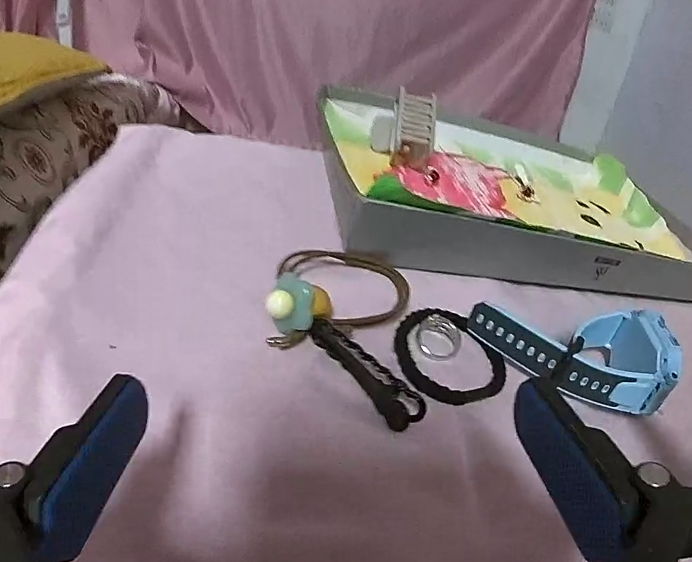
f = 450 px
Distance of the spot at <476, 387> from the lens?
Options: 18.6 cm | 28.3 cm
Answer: 18.6 cm
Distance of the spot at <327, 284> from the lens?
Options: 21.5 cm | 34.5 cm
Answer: 21.5 cm
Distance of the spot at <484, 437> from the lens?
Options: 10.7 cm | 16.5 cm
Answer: 16.5 cm
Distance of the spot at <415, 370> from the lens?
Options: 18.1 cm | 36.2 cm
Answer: 18.1 cm
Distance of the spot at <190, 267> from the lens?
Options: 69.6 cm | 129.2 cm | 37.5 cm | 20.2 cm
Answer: 20.2 cm
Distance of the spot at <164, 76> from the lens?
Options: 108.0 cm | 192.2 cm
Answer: 108.0 cm
